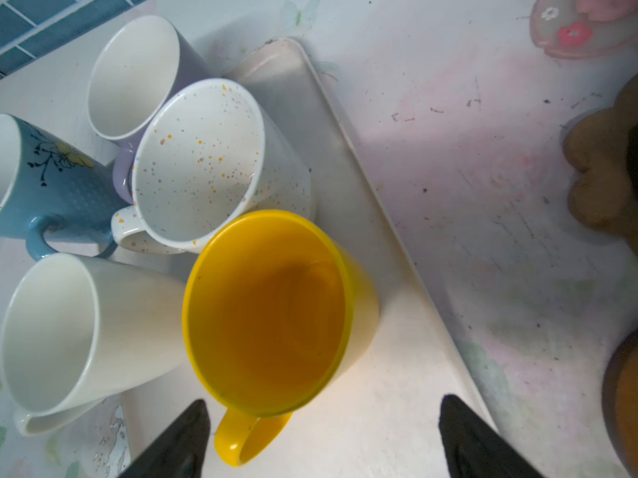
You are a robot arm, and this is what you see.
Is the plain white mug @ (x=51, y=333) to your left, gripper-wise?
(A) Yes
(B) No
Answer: A
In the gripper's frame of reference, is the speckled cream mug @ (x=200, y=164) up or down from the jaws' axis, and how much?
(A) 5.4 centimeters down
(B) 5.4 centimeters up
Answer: B
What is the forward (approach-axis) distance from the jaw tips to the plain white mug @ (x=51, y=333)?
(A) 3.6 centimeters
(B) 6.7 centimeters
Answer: B
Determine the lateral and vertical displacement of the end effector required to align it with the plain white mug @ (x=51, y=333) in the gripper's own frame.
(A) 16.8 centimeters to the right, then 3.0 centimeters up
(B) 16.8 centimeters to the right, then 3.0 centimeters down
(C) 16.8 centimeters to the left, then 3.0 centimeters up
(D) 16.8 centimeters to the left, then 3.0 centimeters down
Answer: D
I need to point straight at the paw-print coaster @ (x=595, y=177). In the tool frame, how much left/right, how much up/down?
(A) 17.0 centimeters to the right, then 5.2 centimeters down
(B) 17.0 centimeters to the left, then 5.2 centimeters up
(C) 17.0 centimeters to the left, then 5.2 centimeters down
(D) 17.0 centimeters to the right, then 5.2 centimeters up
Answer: D
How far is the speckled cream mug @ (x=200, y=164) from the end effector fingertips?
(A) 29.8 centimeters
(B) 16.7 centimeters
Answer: B
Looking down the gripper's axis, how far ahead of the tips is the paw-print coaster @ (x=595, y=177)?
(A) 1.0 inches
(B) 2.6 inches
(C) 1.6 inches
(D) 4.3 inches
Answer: D
